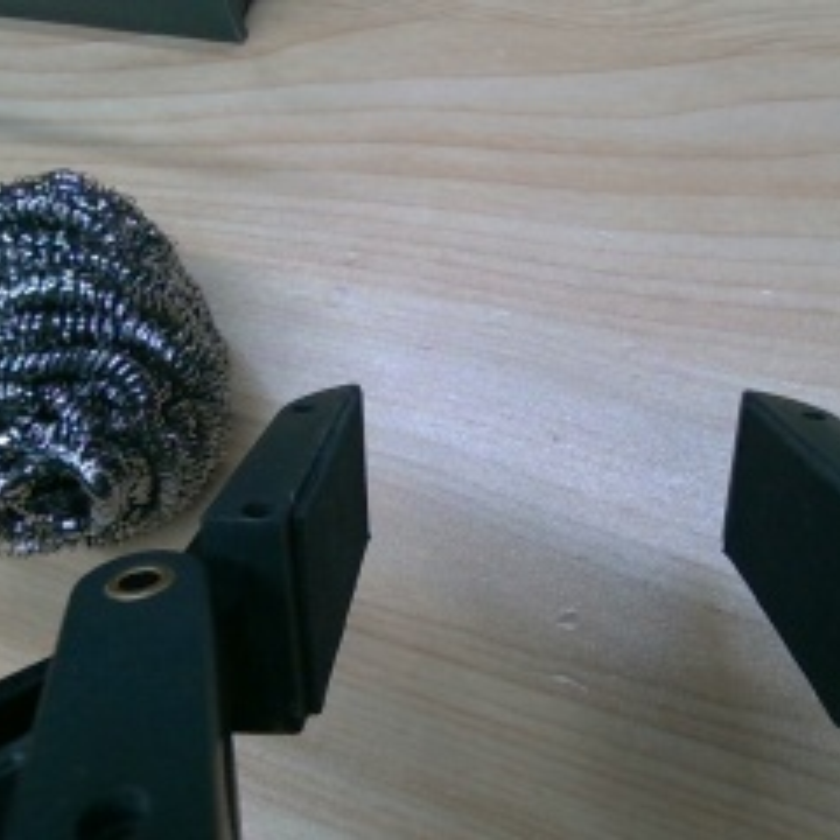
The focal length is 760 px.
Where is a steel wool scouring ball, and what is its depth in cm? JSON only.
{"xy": [40, 386], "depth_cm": 10.2}
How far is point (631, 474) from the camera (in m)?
0.13
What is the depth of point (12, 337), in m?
0.10
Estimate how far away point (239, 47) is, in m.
0.20
